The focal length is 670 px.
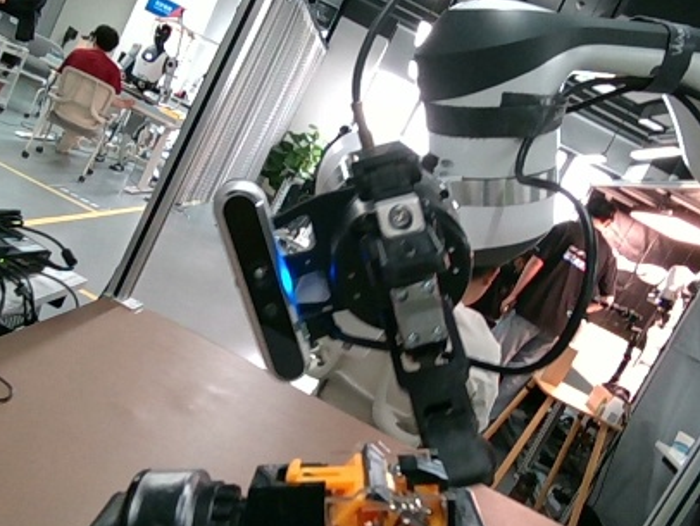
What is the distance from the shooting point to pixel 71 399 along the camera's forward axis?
2.989 feet

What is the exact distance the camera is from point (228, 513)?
0.455 feet

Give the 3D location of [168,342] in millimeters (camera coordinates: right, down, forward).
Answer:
(-352, 154, 1286)

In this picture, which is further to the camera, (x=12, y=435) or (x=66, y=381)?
(x=66, y=381)

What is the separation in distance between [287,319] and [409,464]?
19.2cm

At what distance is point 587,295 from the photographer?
0.447 metres

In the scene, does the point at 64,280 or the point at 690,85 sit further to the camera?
the point at 64,280

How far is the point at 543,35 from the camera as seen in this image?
0.450 metres

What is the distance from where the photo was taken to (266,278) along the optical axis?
0.326 meters

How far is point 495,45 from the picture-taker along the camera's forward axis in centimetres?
44.6

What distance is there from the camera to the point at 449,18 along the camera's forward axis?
47.1 centimetres

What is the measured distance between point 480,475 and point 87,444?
0.648 meters

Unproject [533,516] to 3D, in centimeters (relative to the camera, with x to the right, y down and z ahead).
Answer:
(37.2, 51.4, 135.3)

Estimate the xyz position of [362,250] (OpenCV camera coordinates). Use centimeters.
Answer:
(0.6, -0.6, 32.9)

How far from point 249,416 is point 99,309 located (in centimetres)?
37.2

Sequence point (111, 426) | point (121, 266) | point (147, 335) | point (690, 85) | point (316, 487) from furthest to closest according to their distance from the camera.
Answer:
point (121, 266)
point (147, 335)
point (111, 426)
point (690, 85)
point (316, 487)

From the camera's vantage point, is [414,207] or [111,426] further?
[111,426]

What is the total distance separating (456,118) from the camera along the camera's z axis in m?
0.464

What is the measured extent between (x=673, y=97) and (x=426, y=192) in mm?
312

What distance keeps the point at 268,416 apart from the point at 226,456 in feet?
0.687

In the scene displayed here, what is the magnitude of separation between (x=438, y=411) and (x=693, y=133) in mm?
359

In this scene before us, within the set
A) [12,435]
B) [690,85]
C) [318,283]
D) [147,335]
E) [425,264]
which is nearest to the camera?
[425,264]

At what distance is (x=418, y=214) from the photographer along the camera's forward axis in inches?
12.72
